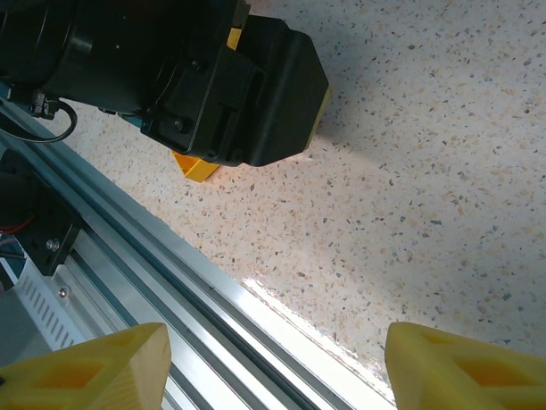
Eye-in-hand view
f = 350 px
What's the distance to pixel [307, 156] from the camera position?
A. 238mm
B. 368mm
A
So how far away from us is the aluminium rail at [163, 305] in this picture?
A. 561mm
B. 275mm
C. 1142mm
B
Which is further into the scene, pixel [297, 364] or pixel [399, 388]?
A. pixel [297, 364]
B. pixel [399, 388]
A
am i right that pixel [500, 55] is further from camera than pixel [335, 118]
A. No
B. Yes
A
I need to know if pixel [118, 373] is closer than 32mm to the camera.
A. No
B. Yes
A
How much distance separates the camera from pixel [243, 104]?
A. 73mm
B. 141mm
B
